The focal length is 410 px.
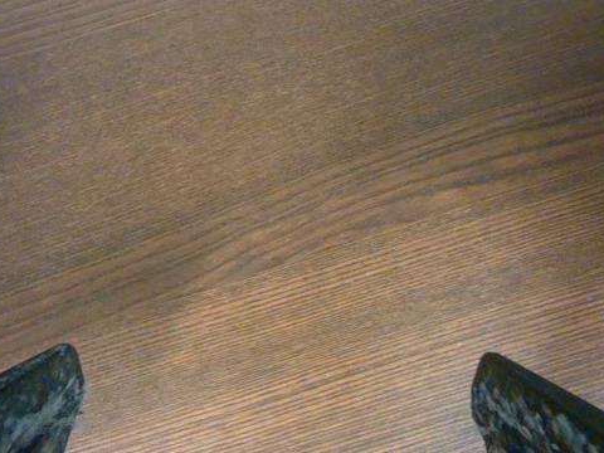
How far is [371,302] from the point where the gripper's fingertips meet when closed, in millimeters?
118

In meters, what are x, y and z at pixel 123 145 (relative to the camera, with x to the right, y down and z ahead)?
(-0.102, -0.046, 0.229)

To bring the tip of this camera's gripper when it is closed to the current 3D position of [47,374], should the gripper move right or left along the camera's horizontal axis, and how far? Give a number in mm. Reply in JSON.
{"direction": "left", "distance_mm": 45}

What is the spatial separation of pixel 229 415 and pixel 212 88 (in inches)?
6.97

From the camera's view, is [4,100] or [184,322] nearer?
[184,322]

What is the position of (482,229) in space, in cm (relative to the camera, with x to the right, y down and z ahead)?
(9.2, 0.2, 21.3)

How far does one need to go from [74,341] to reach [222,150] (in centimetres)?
12.7

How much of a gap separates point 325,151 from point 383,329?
0.321ft

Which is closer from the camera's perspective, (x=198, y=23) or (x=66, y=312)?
(x=66, y=312)

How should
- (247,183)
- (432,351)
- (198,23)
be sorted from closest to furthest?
(432,351)
(247,183)
(198,23)

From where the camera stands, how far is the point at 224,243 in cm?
21.5

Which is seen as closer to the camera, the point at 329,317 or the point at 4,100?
the point at 329,317

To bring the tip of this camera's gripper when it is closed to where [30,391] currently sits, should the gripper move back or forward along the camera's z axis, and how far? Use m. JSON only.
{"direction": "back", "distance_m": 0.023}

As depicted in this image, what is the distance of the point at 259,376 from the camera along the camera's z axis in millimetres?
200

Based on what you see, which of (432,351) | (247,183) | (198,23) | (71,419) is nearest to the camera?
(71,419)

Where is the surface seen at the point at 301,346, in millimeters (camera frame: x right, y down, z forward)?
(-1, 60, 203)

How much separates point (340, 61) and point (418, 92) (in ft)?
0.157

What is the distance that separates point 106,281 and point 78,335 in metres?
0.031

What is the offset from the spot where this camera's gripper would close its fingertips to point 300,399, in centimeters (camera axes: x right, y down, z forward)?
(0.4, 5.0, 10.3)

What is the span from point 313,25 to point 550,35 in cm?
13.4

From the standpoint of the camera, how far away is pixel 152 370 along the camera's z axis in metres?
0.202

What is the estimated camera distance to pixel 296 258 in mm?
212

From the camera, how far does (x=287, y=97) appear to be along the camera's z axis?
0.232 m

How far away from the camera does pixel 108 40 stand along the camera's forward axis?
0.244 metres

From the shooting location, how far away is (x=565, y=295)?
0.672 ft

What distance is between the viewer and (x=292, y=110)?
230 millimetres

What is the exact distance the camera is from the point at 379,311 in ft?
0.674
